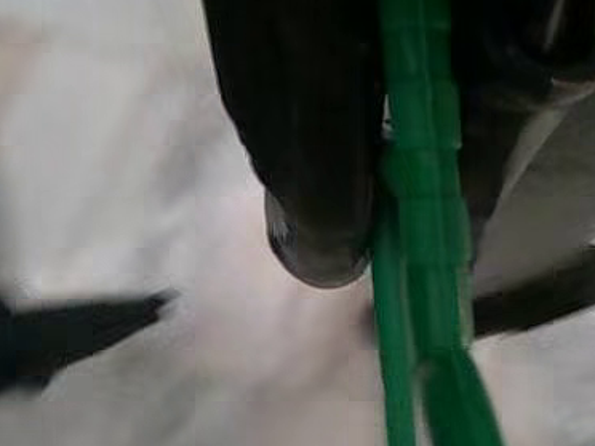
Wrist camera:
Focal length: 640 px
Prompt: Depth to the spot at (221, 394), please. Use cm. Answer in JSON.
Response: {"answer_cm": 61.9}

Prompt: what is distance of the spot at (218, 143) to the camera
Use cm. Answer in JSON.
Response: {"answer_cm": 67.4}

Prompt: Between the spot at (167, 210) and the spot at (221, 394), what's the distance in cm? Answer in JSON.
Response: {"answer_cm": 19.5}

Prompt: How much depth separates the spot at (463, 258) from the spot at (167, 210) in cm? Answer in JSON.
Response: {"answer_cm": 60.5}

